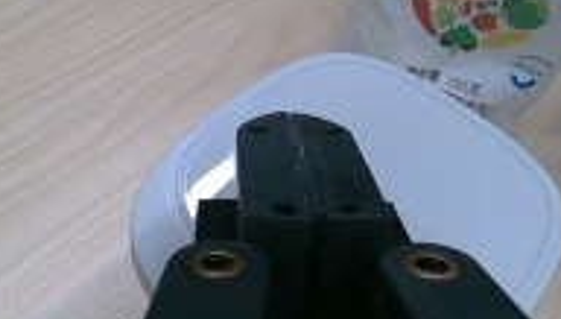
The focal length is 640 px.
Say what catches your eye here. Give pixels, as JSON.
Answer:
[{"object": "lid", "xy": [445, 171]}]

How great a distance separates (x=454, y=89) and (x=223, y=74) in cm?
11.0

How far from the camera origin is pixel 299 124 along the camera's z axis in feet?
0.423

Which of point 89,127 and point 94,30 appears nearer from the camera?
point 89,127

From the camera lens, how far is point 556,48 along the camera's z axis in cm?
27.3

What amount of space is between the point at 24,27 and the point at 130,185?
4.46 inches

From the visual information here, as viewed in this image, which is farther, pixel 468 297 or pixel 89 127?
pixel 89 127

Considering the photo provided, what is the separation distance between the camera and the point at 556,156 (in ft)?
1.043

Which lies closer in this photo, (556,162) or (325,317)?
(325,317)

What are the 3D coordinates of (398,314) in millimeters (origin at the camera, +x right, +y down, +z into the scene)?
(13, 18, 72)

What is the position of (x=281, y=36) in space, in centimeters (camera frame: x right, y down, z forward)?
(0.0, -6.5, 34.1)

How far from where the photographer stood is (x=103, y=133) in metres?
0.279

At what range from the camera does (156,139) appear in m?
0.282

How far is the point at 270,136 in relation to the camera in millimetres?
120

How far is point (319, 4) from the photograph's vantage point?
1.198 feet

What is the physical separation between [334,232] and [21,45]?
10.47 inches

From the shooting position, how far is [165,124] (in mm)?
288

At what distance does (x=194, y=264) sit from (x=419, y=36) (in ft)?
0.754
